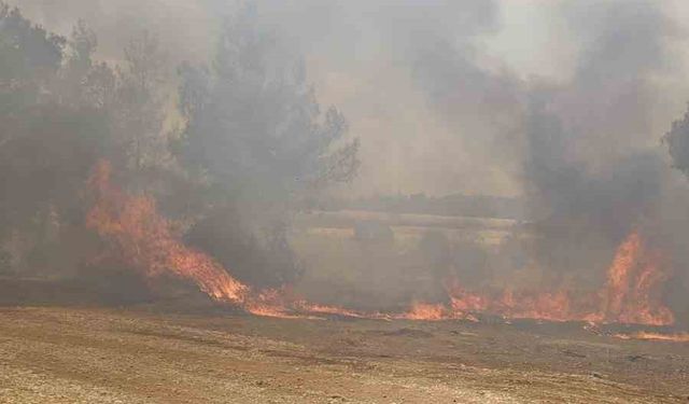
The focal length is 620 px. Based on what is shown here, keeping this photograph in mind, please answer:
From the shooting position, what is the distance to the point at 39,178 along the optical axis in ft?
126

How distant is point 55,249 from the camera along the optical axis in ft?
130

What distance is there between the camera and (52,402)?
44.7 feet

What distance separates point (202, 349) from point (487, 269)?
104ft

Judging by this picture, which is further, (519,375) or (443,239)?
(443,239)

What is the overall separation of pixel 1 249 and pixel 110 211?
656 cm

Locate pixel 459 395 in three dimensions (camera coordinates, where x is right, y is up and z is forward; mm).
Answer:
(3220, -5443, 17516)

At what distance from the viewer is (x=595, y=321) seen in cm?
3734

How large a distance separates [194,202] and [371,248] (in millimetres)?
24054

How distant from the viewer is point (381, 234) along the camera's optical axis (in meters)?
64.2

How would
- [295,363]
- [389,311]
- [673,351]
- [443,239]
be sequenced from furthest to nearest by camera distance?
1. [443,239]
2. [389,311]
3. [673,351]
4. [295,363]

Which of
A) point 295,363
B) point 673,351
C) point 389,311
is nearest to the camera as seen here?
point 295,363

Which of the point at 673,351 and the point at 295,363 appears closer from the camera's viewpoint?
the point at 295,363

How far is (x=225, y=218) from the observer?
40.3m

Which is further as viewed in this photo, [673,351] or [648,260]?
[648,260]

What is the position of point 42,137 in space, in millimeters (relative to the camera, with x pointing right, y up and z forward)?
(-18537, 3965, 38281)

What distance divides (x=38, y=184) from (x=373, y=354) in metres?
25.8

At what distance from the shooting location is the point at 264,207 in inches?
1655

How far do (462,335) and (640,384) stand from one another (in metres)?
9.82

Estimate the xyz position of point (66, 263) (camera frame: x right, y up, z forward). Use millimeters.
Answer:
(-17320, -3819, 38812)

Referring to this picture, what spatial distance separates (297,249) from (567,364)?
3979 cm

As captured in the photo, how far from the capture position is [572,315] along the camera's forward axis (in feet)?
127

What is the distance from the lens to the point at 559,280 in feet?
145
